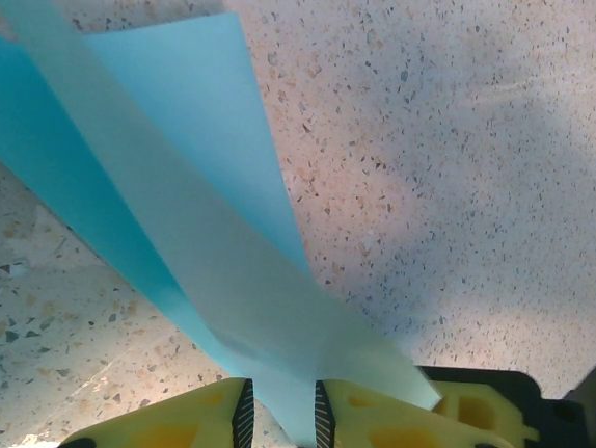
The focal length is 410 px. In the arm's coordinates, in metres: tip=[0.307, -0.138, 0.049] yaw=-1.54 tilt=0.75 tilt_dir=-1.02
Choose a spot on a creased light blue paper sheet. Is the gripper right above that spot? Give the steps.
Creased light blue paper sheet: pixel (215, 125)
Spot straight below the gripper: (203, 347)
Gap right in the image ≈ 0.004 m
Gap up in the image ≈ 0.066 m
Image right, in the arm's axes = (cos(yaw), sin(yaw)) = (cos(-1.54), sin(-1.54)) = (0.031, -1.000)
Image up, in the arm's axes = (-sin(yaw), cos(yaw)) = (1.000, 0.031)
Move = gap right × image right + gap up × image up = 0.004 × (0.031, -1.000) + 0.066 × (1.000, 0.031) = (0.066, -0.002) m
Target = tip + move = (0.307, -0.138) + (0.066, -0.002) = (0.373, -0.140) m
Distance to move = √(0.066² + (-0.002)²) = 0.066 m
Lined up (within 0.02 m)? 0.066 ≥ 0.02, so no
